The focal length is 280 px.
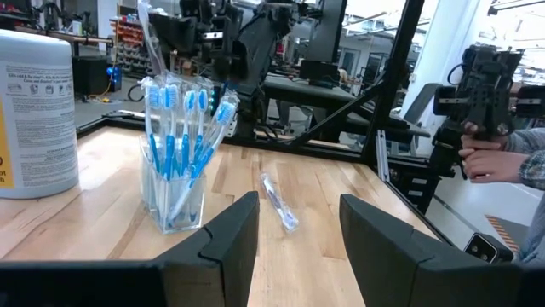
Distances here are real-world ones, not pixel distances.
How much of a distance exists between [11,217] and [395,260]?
0.392m

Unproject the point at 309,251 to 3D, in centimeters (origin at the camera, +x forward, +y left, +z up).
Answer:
(32.6, -4.1, -11.2)

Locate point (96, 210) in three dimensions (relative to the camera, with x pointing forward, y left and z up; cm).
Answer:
(32.7, 21.3, -6.5)

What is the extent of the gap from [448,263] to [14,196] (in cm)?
43.0

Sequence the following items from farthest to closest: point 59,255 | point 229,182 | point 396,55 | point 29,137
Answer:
point 396,55
point 229,182
point 29,137
point 59,255

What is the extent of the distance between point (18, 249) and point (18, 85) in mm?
166

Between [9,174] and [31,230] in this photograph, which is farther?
[9,174]

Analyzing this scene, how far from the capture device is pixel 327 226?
37.5 centimetres

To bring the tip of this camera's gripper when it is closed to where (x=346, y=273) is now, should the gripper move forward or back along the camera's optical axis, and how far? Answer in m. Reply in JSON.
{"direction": "forward", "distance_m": 0.194}

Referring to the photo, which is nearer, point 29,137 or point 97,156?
point 29,137

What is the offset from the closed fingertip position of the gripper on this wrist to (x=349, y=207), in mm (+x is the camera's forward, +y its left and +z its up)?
(-16, -15, 2)

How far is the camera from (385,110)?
676 millimetres

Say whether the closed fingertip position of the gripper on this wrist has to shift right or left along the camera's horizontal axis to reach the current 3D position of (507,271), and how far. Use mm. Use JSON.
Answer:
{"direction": "right", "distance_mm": 22}

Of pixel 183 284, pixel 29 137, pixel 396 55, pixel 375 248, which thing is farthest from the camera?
pixel 396 55

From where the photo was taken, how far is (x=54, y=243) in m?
0.274

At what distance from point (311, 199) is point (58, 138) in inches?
13.39

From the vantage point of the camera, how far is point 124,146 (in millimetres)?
484

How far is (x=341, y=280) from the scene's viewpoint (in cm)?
29.3

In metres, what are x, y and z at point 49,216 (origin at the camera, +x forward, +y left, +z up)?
(0.306, 0.253, -0.067)

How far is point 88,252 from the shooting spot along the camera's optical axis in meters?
0.271

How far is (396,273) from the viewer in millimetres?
66

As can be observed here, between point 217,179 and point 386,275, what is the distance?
15.26 inches

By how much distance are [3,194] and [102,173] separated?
0.105 metres

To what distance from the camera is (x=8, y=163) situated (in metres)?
0.305

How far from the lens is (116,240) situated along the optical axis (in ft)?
0.956

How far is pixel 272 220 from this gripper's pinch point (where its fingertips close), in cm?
26.6

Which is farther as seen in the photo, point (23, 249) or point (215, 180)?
point (215, 180)
